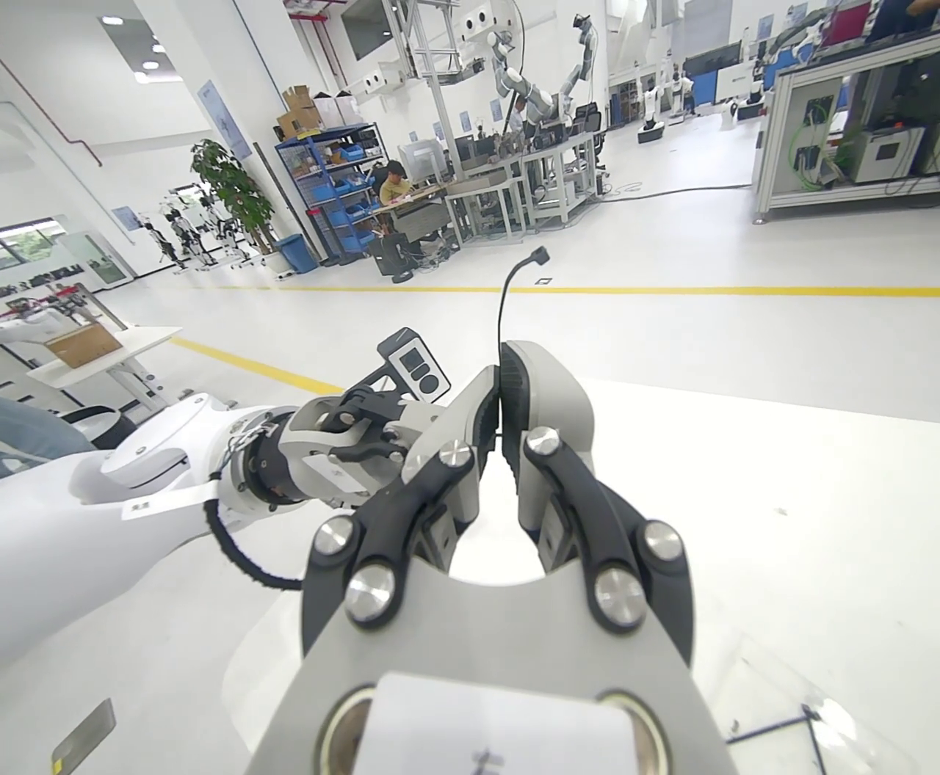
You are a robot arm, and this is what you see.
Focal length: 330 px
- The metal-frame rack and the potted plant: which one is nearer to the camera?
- The metal-frame rack
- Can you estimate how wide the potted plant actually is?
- 1.8 feet
